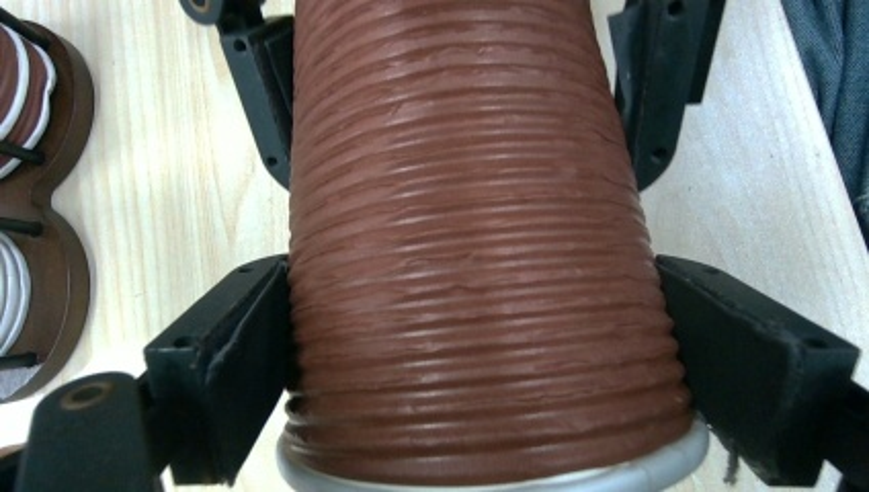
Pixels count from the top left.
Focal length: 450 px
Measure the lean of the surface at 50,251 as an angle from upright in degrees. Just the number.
83
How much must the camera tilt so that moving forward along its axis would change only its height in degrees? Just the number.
13
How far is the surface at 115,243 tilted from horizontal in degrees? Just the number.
0
